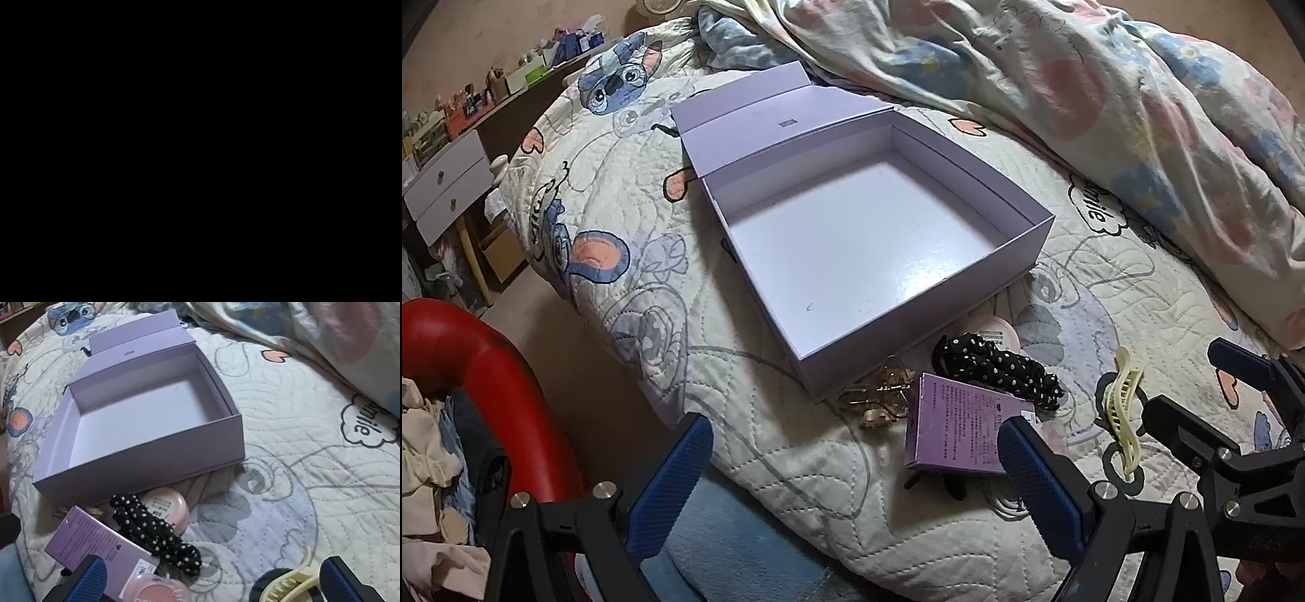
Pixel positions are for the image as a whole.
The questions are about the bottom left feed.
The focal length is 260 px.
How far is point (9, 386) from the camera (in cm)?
47.3
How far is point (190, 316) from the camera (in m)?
0.601
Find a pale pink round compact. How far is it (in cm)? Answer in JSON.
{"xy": [173, 507], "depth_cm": 23.6}
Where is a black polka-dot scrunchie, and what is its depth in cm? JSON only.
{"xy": [155, 530], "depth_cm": 20.7}
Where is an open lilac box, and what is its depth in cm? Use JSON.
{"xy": [151, 455], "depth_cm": 23.3}
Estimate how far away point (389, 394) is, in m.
0.288
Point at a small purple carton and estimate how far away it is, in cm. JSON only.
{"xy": [93, 540], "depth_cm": 19.3}
